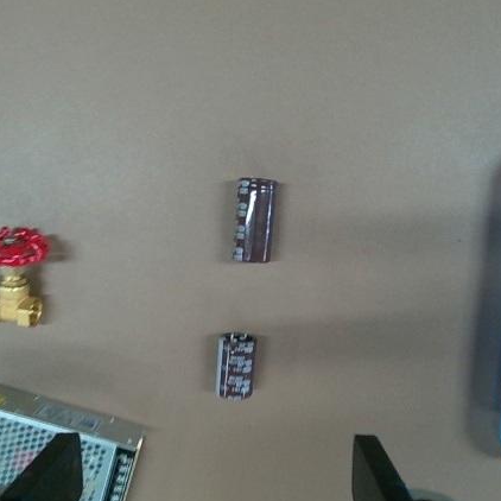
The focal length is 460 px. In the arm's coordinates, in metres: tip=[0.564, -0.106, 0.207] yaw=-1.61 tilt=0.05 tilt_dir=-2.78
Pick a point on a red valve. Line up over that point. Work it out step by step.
Red valve: pixel (19, 247)
Spot straight below the gripper: (228, 325)
Error right in the picture: about -0.148 m
Error up in the picture: about 0.068 m
Picture right, in the arm's axes = (cos(yaw), sin(yaw)) = (cos(-1.61), sin(-1.61)) = (-0.039, -0.999)
Picture up, in the arm's axes = (-sin(yaw), cos(yaw)) = (0.999, -0.039)
Move = error right * picture right + error up * picture up = -0.148 * (-0.039, -0.999) + 0.068 * (0.999, -0.039) = (0.074, 0.145) m
New position = tip + move = (0.564, -0.106) + (0.074, 0.145) = (0.638, 0.039) m
Length of the move = sqrt(0.074^2 + 0.145^2) = 0.163 m
Lined up before moving (within 0.02 m)? 0.163 >= 0.02, so no
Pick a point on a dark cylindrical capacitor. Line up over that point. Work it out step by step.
Dark cylindrical capacitor: pixel (257, 194)
Spot straight below the gripper: (228, 325)
Error right in the picture: about 0.024 m
Error up in the picture: about 0.103 m
Picture right, in the arm's axes = (cos(yaw), sin(yaw)) = (cos(-1.61), sin(-1.61)) = (-0.039, -0.999)
Picture up, in the arm's axes = (-sin(yaw), cos(yaw)) = (0.999, -0.039)
Move = error right * picture right + error up * picture up = 0.024 * (-0.039, -0.999) + 0.103 * (0.999, -0.039) = (0.102, -0.028) m
New position = tip + move = (0.564, -0.106) + (0.102, -0.028) = (0.666, -0.134) m
Length of the move = sqrt(0.102^2 + (-0.028)^2) = 0.106 m
Lined up before moving (within 0.02 m)? 0.106 >= 0.02, so no
